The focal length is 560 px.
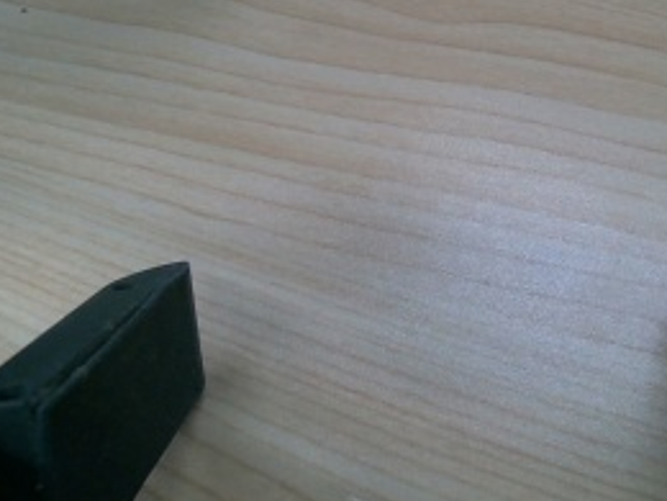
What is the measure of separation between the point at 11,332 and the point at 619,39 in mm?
143

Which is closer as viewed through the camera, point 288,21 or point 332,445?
point 332,445

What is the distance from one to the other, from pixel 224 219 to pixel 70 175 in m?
0.036

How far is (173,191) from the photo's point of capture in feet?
0.393

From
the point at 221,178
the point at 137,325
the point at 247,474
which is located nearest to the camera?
the point at 137,325

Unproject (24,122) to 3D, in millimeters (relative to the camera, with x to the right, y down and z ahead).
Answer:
(-68, -29, 133)

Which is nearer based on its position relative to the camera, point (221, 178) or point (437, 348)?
point (437, 348)

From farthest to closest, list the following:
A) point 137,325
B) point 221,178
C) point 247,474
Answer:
point 221,178, point 247,474, point 137,325

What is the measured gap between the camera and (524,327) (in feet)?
0.319

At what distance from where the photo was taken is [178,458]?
3.76 inches

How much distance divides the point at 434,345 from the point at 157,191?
0.214ft

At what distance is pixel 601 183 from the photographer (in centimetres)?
10.8

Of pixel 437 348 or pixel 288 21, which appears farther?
pixel 288 21

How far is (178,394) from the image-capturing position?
81mm

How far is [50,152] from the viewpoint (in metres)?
0.128

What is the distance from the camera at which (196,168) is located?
0.400ft

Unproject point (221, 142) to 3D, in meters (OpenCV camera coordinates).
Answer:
(-0.024, -0.023, 0.124)

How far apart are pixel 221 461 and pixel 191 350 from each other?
2.2 cm

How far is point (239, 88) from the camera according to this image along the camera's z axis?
0.131 meters

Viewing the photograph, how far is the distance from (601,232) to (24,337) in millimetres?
110

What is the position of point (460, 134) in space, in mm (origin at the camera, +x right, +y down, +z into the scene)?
(28, -25, 118)

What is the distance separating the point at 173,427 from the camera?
0.263 feet
